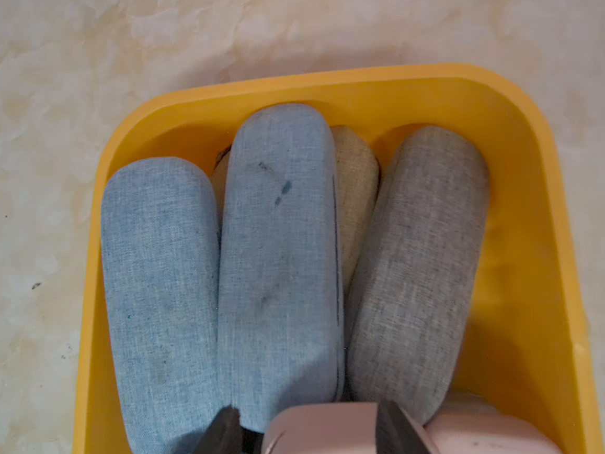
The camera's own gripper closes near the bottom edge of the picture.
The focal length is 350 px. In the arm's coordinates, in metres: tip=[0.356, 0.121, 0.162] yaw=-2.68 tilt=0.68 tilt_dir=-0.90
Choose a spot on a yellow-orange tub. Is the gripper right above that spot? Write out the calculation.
Yellow-orange tub: pixel (307, 80)
Going straight down, the gripper lands at: (336, 378)
Gap right in the image ≈ -0.017 m
Gap up in the image ≈ 0.150 m
Image right, in the arm's axes = (cos(yaw), sin(yaw)) = (cos(-2.68), sin(-2.68)) = (-0.895, -0.445)
Image up, in the arm's axes = (-sin(yaw), cos(yaw)) = (0.445, -0.895)
Move = gap right × image right + gap up × image up = -0.017 × (-0.895, -0.445) + 0.150 × (0.445, -0.895) = (0.082, -0.127) m
New position = tip + move = (0.356, 0.121) + (0.082, -0.127) = (0.438, -0.006) m
Length of the move = √(0.082² + (-0.127)²) = 0.151 m
Lined up (within 0.02 m)? 0.151 ≥ 0.02, so no
